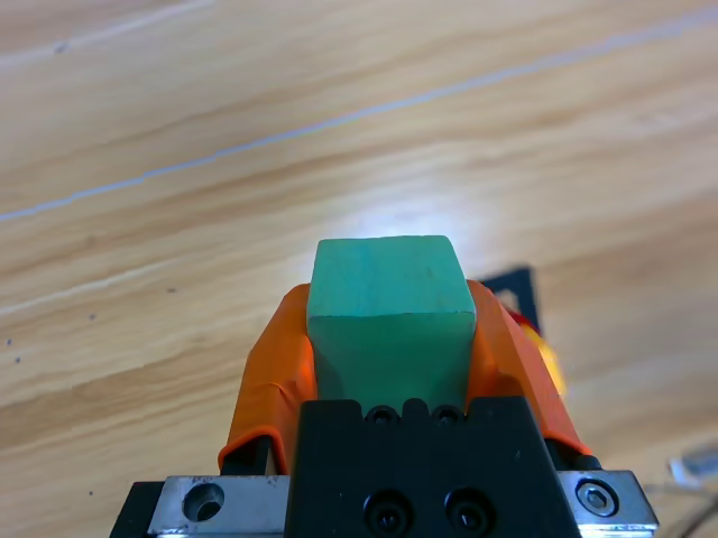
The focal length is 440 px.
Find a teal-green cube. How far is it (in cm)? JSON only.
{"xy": [389, 308], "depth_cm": 10.9}
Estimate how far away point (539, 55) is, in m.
0.331
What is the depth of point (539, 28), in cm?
32.6
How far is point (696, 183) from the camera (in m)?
0.368
